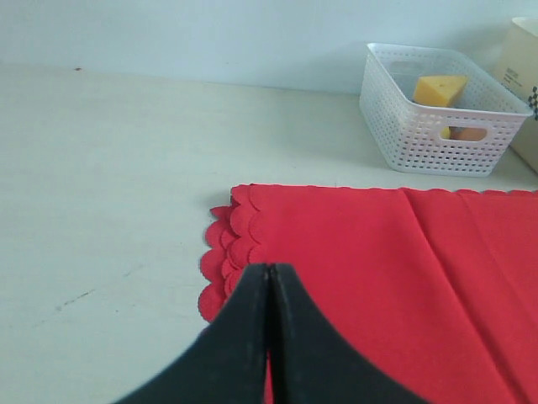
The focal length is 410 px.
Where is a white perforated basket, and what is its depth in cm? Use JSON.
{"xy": [406, 128], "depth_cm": 46.4}
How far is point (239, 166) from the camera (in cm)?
47.6
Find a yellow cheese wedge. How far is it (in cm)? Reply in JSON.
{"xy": [435, 90], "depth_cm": 51.2}
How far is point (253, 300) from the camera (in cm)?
9.3
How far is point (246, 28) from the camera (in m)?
0.61
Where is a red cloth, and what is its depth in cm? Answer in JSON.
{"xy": [423, 277], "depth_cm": 35.2}
